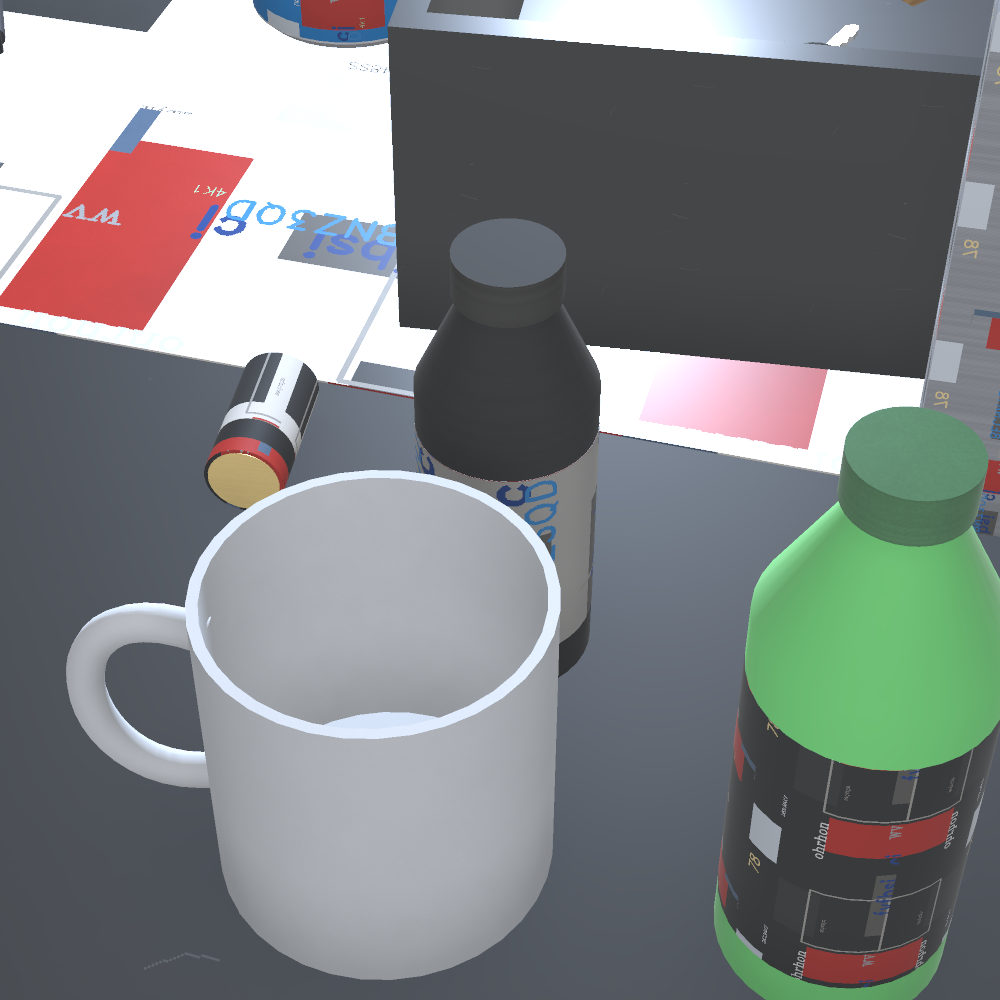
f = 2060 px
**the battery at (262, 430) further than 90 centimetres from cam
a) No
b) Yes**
a

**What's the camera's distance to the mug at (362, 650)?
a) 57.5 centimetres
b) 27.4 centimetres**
a

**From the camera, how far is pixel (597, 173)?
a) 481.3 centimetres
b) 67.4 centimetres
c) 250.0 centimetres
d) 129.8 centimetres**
b

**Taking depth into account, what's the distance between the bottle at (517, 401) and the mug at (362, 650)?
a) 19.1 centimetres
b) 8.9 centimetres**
b

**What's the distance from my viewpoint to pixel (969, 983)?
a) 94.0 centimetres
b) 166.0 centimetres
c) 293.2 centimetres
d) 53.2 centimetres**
d

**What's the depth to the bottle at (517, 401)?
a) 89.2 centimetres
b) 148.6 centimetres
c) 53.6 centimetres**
c

